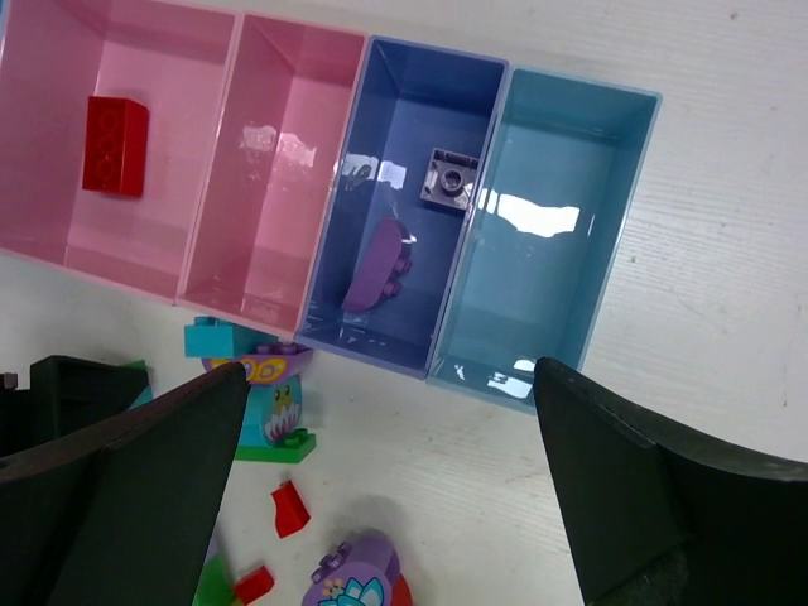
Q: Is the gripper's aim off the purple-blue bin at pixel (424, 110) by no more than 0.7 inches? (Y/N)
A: N
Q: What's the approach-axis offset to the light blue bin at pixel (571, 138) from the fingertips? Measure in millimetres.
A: 196 millimetres
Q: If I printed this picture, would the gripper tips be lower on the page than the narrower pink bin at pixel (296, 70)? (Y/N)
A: Y
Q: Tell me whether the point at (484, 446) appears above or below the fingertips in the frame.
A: Below
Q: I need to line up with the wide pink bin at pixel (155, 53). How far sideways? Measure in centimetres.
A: Left: 17.2 centimetres
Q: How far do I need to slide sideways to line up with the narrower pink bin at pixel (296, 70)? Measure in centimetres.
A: Left: 6.7 centimetres
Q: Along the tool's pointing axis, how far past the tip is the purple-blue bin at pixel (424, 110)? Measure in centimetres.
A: 22.3 centimetres
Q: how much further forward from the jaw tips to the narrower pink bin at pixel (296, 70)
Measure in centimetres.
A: 25.2 centimetres
